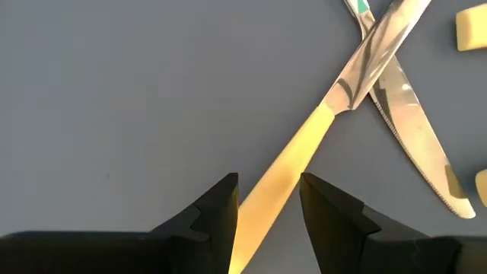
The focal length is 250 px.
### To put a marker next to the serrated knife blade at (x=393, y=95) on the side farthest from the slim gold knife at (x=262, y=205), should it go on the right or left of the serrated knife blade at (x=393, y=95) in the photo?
right

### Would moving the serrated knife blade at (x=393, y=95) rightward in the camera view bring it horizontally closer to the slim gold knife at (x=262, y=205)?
no

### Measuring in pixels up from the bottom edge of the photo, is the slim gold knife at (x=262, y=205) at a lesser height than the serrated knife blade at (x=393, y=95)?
yes

